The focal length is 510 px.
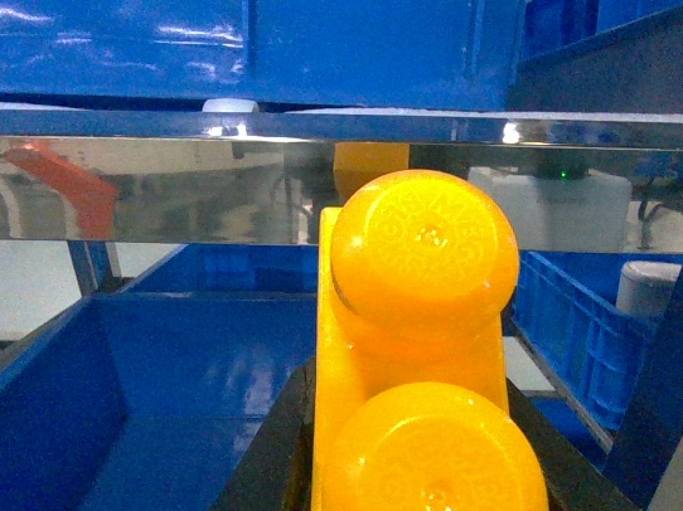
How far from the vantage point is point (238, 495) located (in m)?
0.064

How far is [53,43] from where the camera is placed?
23.3 centimetres

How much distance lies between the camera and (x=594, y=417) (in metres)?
0.684

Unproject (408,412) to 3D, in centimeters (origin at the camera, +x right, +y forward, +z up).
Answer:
(0.8, 6.2, -1.9)

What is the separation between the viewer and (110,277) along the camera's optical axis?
101.6 cm

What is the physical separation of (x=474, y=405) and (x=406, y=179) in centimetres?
3.1

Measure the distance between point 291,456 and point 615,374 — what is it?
26.93 inches

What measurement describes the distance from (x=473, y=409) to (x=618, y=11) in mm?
533

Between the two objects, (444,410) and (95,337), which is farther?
(95,337)

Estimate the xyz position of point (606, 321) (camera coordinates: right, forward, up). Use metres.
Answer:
(0.344, 0.646, -0.086)

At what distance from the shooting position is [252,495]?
64mm

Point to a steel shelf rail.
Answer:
(183, 179)

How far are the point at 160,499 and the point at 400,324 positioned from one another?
1.796ft

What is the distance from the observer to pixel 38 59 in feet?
0.769

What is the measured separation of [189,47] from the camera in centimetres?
23.5

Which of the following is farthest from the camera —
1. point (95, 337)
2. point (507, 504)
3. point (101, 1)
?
point (95, 337)

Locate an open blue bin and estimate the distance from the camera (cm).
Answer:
(121, 436), 60.4 cm

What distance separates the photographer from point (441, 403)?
6.3 centimetres

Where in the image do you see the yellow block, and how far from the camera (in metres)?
(424, 374), 0.072 metres
